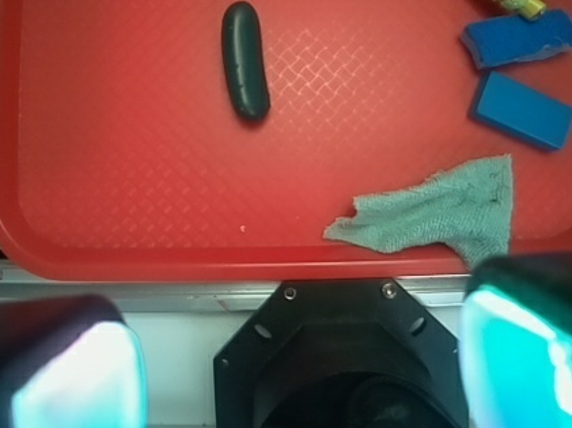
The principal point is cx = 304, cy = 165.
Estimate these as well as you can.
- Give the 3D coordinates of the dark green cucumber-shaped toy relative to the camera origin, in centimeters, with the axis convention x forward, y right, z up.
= 26.4, -3.5, 6.2
